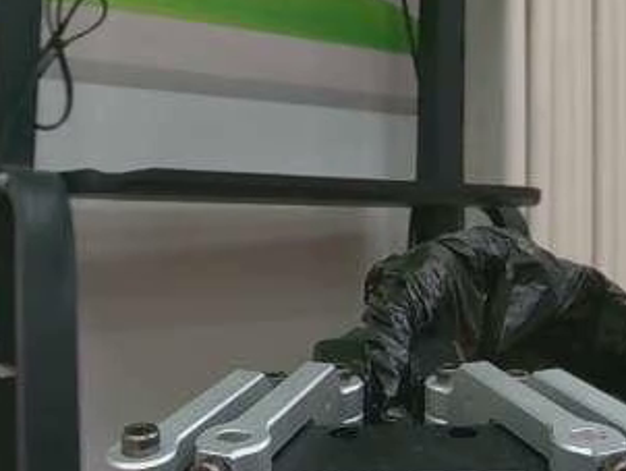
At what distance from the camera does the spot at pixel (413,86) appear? The spot at pixel (413,86) sits about 112.4cm away.
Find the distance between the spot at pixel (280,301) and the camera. The depth is 102.3cm.
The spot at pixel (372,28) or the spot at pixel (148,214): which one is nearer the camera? The spot at pixel (148,214) is the nearer one.
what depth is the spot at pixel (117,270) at That's 91.2cm.
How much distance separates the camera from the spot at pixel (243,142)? It's about 98.8cm away.
